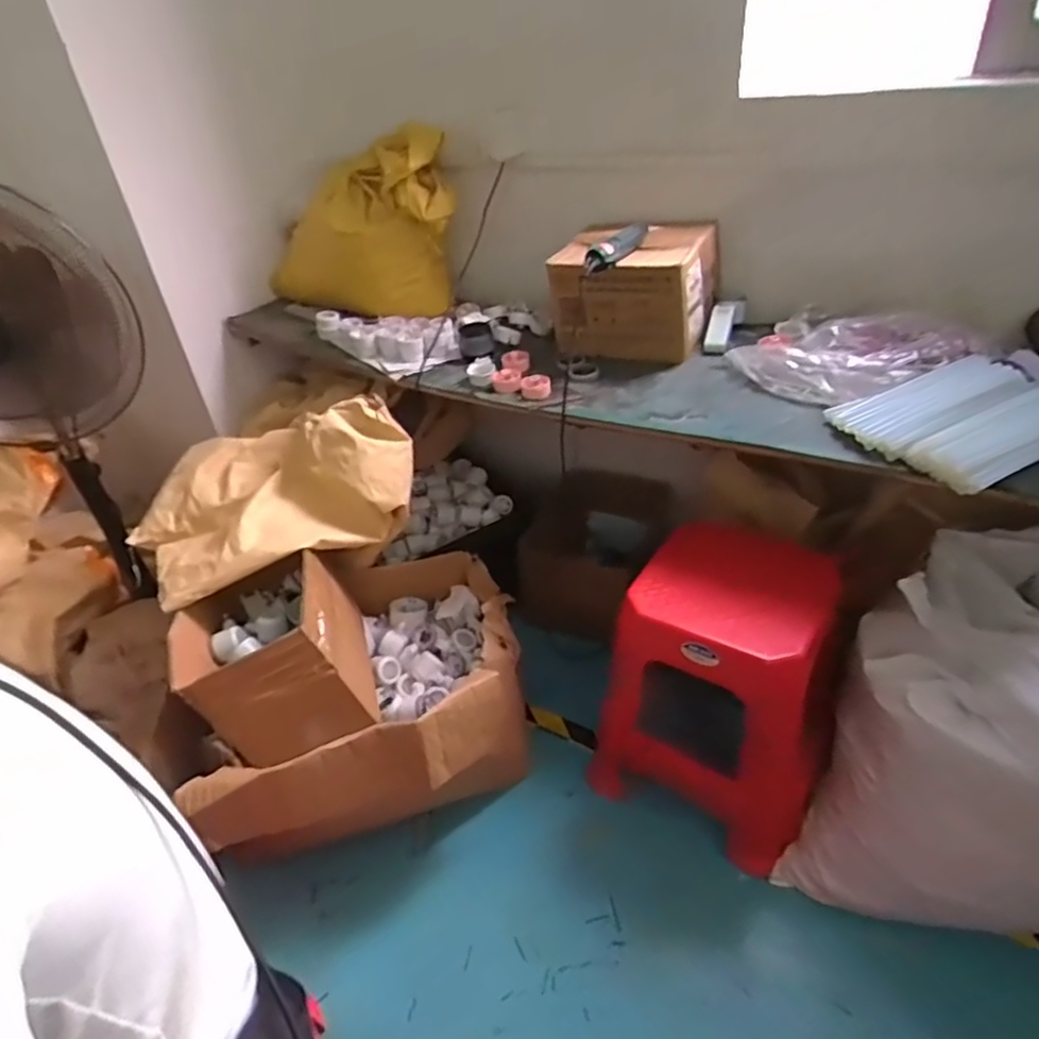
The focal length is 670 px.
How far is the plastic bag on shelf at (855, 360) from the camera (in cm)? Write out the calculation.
Edges: (724, 355), (987, 344)
Real size ≈ 43.9 cm
Size in pixels = √((987 - 724)² + (355 - 344)²) = 263 px
Distance from the camera = focal length · real size / size in pixels = 670 · 43.9 / 263 = 111.8 cm
